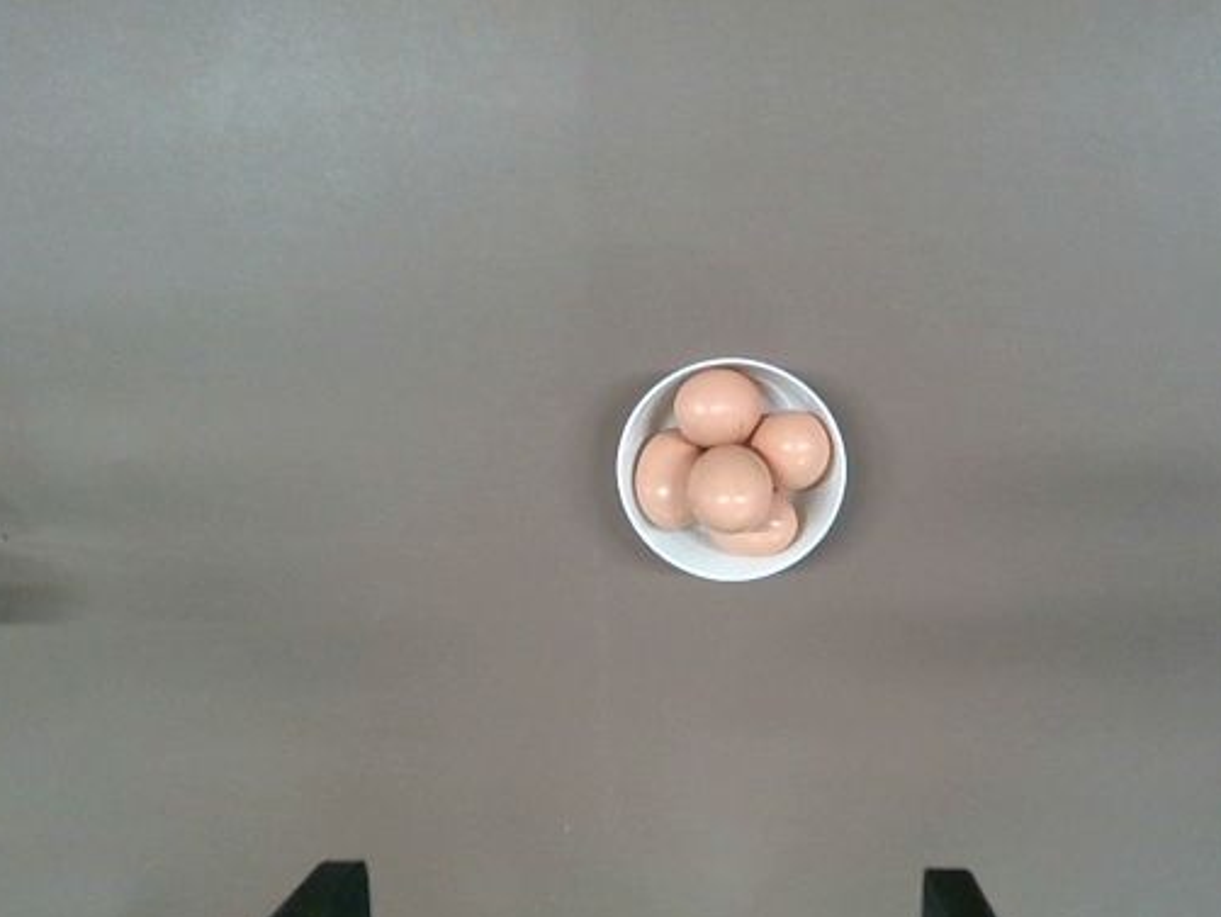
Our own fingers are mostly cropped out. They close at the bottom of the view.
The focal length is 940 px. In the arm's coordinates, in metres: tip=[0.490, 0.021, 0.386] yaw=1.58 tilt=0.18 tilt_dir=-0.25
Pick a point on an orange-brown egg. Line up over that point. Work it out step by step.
Orange-brown egg: pixel (670, 456)
Spot straight below the gripper: (717, 481)
Gap right in the image ≈ -0.025 m
Gap up in the image ≈ 0.008 m
Image right, in the arm's axes = (cos(yaw), sin(yaw)) = (cos(1.58), sin(1.58)) = (-0.009, 1.000)
Image up, in the arm's axes = (-sin(yaw), cos(yaw)) = (-1.000, -0.009)
Move = gap right · image right + gap up · image up = -0.025 · (-0.009, 1.000) + 0.008 · (-1.000, -0.009) = (-0.008, -0.025) m
New position = tip + move = (0.490, 0.021) + (-0.008, -0.025) = (0.482, -0.004) m
Length of the move = √((-0.008)² + (-0.025)²) = 0.026 m
Lined up before moving (within 0.02 m)? 0.026 ≥ 0.02, so no
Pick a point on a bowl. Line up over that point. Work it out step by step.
Bowl: pixel (687, 548)
Spot straight below the gripper: (717, 481)
Gap right in the image ≈ -0.018 m
Gap up in the image ≈ -0.044 m
Image right, in the arm's axes = (cos(yaw), sin(yaw)) = (cos(1.58), sin(1.58)) = (-0.009, 1.000)
Image up, in the arm's axes = (-sin(yaw), cos(yaw)) = (-1.000, -0.009)
Move = gap right · image right + gap up · image up = -0.018 · (-0.009, 1.000) + (-0.044) · (-1.000, -0.009) = (0.044, -0.018) m
New position = tip + move = (0.490, 0.021) + (0.044, -0.018) = (0.534, 0.003) m
Length of the move = √(0.044² + (-0.018)²) = 0.048 m
Lined up before moving (within 0.02 m)? 0.048 ≥ 0.02, so no
